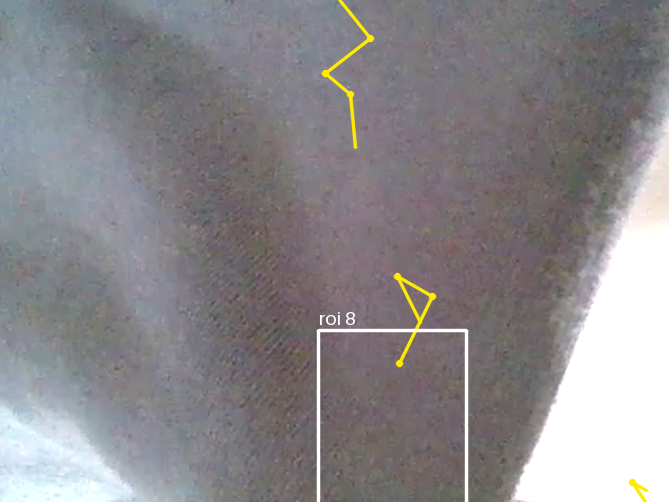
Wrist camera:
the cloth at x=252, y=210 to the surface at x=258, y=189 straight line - 4 mm
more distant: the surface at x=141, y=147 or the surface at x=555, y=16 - the surface at x=141, y=147
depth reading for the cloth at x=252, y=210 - 115 mm
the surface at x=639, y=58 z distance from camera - 99 mm
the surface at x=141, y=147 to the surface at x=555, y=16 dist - 70 mm
